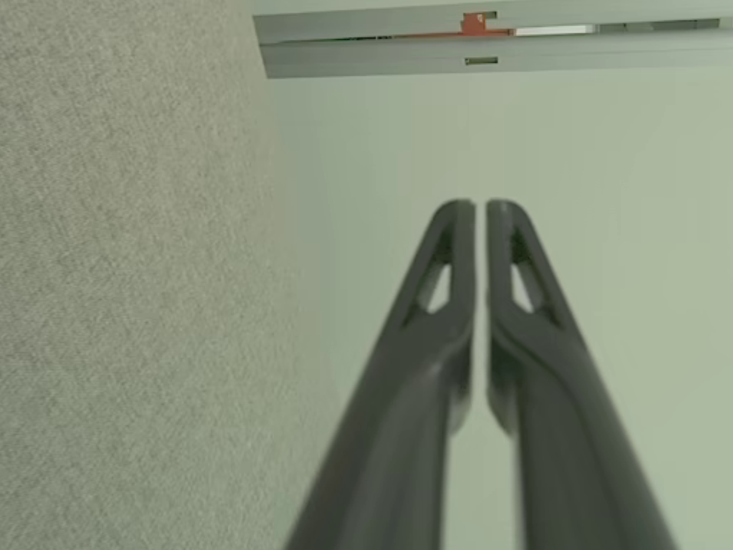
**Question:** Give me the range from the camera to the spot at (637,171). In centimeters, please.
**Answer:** 77.2 centimeters

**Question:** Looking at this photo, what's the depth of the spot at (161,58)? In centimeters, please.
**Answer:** 29.2 centimeters

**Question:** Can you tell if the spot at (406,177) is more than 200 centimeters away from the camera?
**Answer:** no

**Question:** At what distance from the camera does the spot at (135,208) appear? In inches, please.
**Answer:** 10.8 inches

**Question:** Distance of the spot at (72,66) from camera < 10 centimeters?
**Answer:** no

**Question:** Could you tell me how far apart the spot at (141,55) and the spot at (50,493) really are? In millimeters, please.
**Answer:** 157 millimeters

